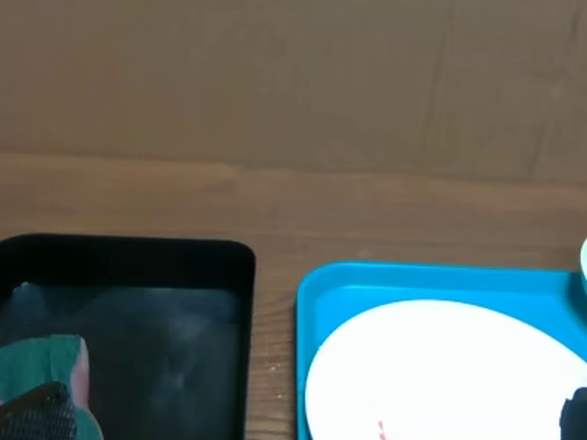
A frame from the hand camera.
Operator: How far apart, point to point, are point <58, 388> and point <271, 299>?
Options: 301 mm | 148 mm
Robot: 301 mm
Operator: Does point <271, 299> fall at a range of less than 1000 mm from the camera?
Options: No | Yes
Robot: Yes
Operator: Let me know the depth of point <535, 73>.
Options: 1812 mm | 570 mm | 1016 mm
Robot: 570 mm
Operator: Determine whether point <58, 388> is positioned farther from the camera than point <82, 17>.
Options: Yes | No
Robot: No
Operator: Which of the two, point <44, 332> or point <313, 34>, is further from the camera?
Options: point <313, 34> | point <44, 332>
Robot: point <313, 34>
